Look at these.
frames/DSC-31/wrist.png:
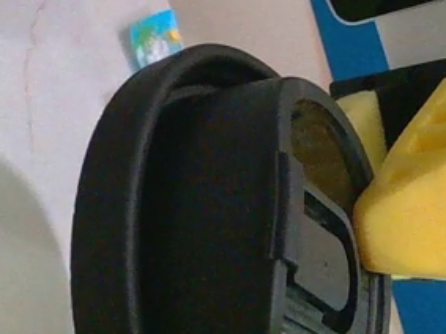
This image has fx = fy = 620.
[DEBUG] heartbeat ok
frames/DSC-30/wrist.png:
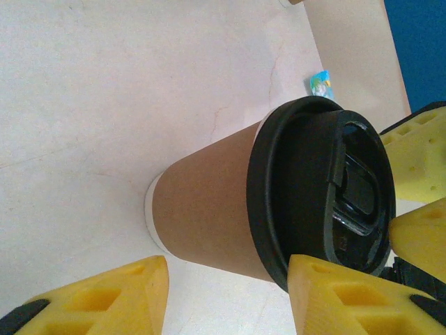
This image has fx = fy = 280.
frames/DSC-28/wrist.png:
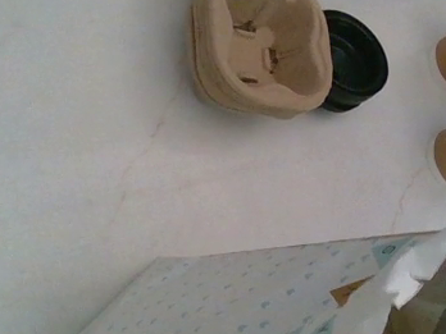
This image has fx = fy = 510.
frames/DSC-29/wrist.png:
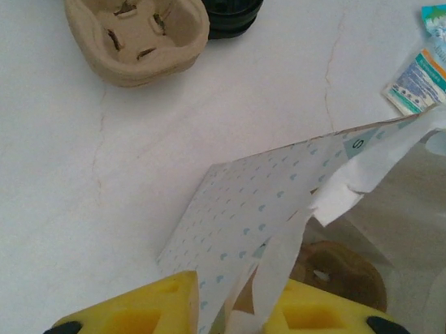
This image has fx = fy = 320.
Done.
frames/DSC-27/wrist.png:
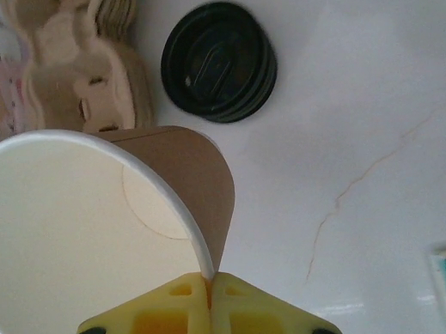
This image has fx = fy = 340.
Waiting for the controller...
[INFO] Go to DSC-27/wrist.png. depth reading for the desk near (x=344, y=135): 292 mm.
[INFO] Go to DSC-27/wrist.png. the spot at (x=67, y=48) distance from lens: 269 mm.
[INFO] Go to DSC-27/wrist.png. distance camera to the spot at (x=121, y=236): 161 mm.
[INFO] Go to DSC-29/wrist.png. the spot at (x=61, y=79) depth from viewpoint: 302 mm.
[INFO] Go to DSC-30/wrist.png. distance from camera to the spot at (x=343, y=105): 621 mm.
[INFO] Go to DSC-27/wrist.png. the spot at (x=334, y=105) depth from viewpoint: 291 mm.
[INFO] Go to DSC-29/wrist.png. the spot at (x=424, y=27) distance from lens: 450 mm.
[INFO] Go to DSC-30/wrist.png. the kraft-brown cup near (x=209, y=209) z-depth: 120 mm.
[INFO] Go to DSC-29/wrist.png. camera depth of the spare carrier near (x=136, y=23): 297 mm.
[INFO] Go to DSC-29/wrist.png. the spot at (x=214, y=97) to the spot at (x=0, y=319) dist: 281 mm.
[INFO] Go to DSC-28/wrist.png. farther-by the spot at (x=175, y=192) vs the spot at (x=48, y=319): 61 mm.
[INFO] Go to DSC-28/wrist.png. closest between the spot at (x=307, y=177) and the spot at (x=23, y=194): The spot at (x=23, y=194).
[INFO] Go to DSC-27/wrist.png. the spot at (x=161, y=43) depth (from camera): 327 mm.
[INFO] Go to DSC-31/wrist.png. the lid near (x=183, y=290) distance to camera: 86 mm.
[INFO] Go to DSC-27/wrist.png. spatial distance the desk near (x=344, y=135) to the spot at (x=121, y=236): 209 mm.
